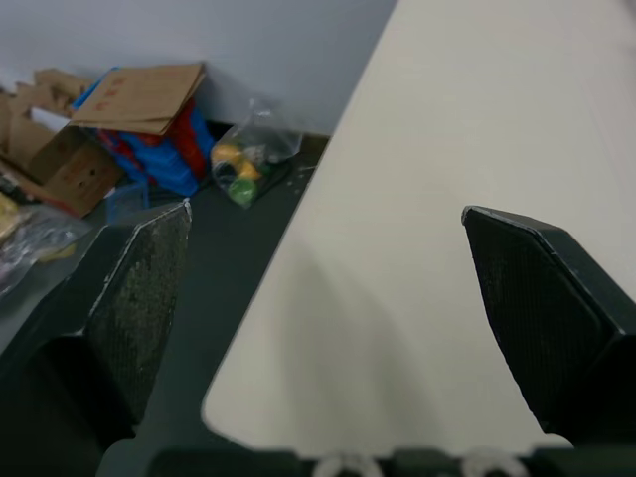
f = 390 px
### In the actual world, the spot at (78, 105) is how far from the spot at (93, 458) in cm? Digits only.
120.3

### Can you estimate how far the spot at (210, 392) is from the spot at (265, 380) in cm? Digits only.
2.3

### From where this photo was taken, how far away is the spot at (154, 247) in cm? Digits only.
7.6

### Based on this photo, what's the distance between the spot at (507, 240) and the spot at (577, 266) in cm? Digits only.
1.7

